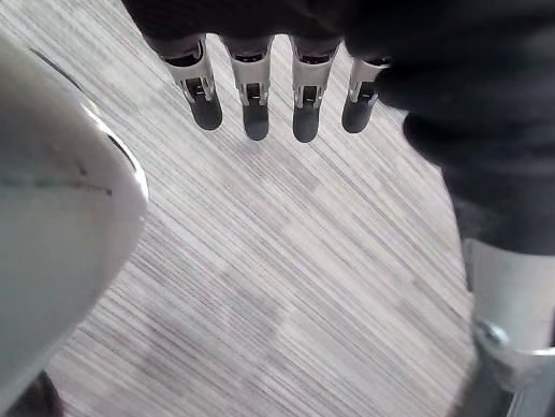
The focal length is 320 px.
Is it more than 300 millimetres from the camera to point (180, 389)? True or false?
true
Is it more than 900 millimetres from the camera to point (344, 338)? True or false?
false
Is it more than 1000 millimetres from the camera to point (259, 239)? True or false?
false
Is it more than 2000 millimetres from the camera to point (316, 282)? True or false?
false
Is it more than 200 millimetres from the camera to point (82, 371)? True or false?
true
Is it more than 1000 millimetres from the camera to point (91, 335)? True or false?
false
